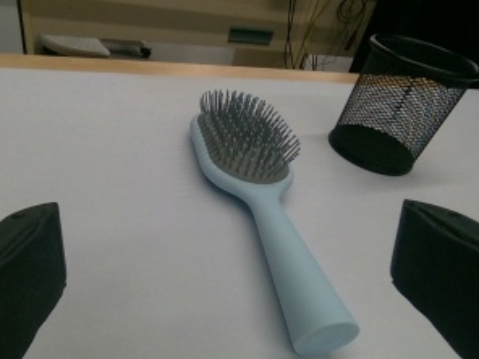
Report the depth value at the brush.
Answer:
0.258m.
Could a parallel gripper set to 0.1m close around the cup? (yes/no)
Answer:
Yes.
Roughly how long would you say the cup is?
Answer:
0.127m.
